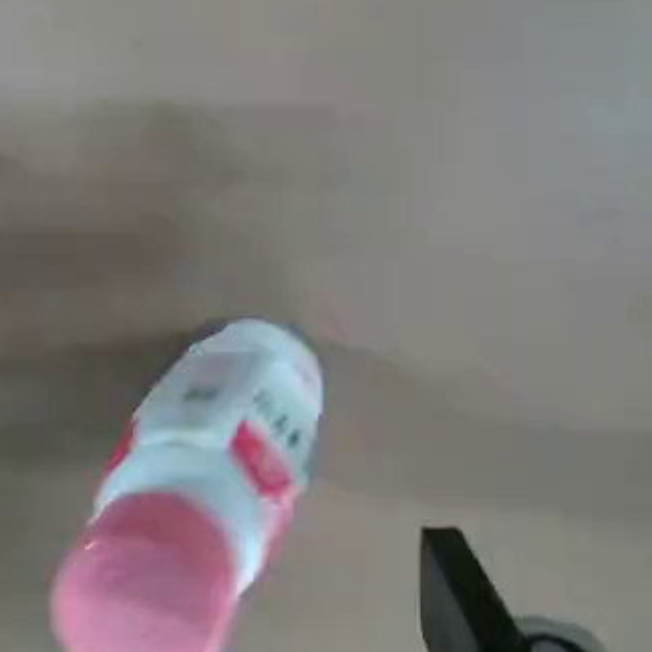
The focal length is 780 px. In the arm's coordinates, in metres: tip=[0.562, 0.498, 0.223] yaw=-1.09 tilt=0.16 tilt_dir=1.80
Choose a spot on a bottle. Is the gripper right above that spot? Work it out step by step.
Bottle: at (208, 471)
Where the gripper would land: (240, 450)
Gap right in the picture: about -0.007 m
Gap up in the picture: about -0.002 m
Picture right, in the arm's axes = (cos(yaw), sin(yaw)) = (cos(-1.09), sin(-1.09)) = (0.462, -0.887)
Picture up, in the arm's axes = (-sin(yaw), cos(yaw)) = (0.887, 0.462)
Move = gap right * picture right + gap up * picture up = -0.007 * (0.462, -0.887) + (-0.002) * (0.887, 0.462) = (-0.005, 0.005) m
Target = tip + move = (0.562, 0.498) + (-0.005, 0.005) = (0.557, 0.503) m
Length of the move = sqrt((-0.005)^2 + 0.005^2) = 0.007 m
Lined up (within 0.02 m)? 0.007 < 0.02, so yes
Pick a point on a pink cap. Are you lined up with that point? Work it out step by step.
Pink cap: at (145, 586)
Where the gripper would land: (240, 450)
Gap right in the picture: about -0.013 m
Gap up in the picture: about -0.017 m
Picture right, in the arm's axes = (cos(yaw), sin(yaw)) = (cos(-1.09), sin(-1.09)) = (0.462, -0.887)
Picture up, in the arm's axes = (-sin(yaw), cos(yaw)) = (0.887, 0.462)
Move = gap right * picture right + gap up * picture up = -0.013 * (0.462, -0.887) + (-0.017) * (0.887, 0.462) = (-0.021, 0.004) m
Target = tip + move = (0.562, 0.498) + (-0.021, 0.004) = (0.541, 0.502) m
Length of the move = sqrt((-0.021)^2 + 0.004^2) = 0.021 m
Lined up (within 0.02 m)? 0.021 >= 0.02, so no
